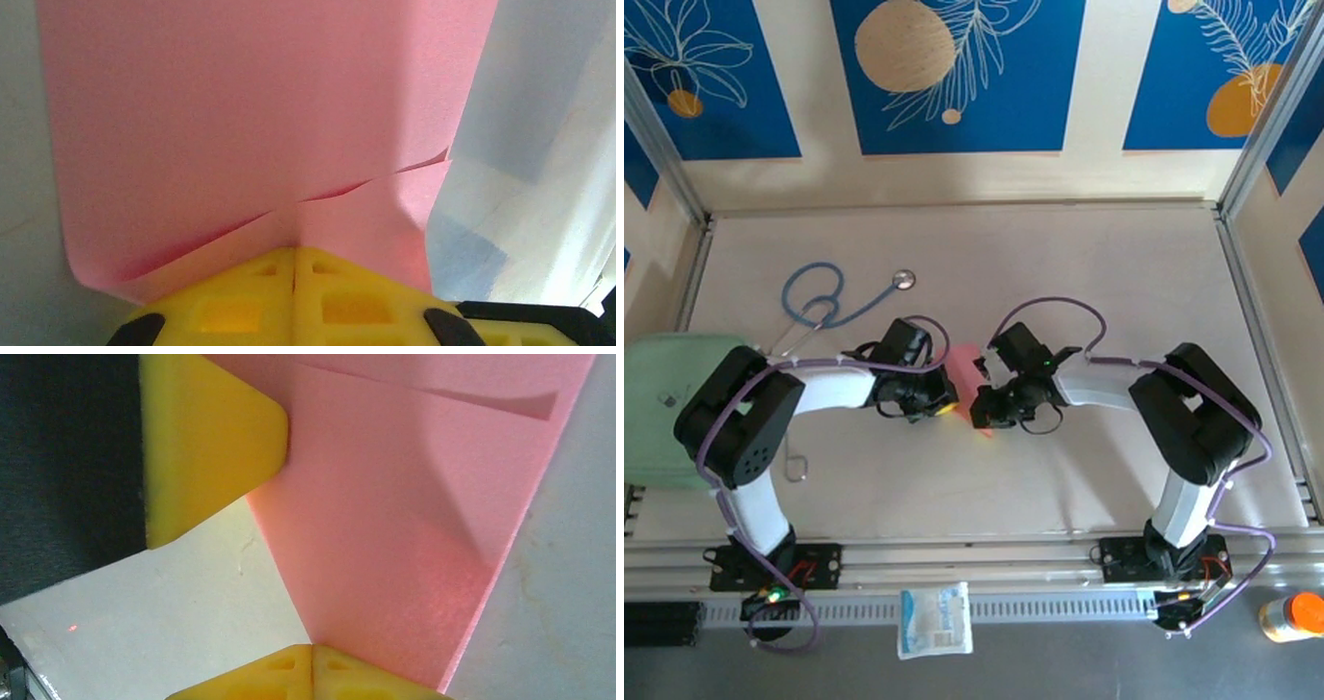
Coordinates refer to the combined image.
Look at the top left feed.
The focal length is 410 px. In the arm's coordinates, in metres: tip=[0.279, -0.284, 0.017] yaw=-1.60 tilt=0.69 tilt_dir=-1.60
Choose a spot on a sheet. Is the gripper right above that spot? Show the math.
Sheet: at (264, 54)
Going straight down, the gripper lands at: (290, 265)
Gap right in the picture ≈ -0.006 m
Gap up in the picture ≈ 0.052 m
Picture right, in the arm's axes = (cos(yaw), sin(yaw)) = (cos(-1.60), sin(-1.60)) = (-0.029, -1.000)
Picture up, in the arm's axes = (-sin(yaw), cos(yaw)) = (1.000, -0.029)
Move = gap right × picture right + gap up × picture up = -0.006 × (-0.029, -1.000) + 0.052 × (1.000, -0.029) = (0.052, 0.004) m
Target = tip + move = (0.279, -0.284) + (0.052, 0.004) = (0.331, -0.280) m
Distance to move = √(0.052² + 0.004²) = 0.052 m
Lined up (within 0.02 m)? 0.052 ≥ 0.02, so no
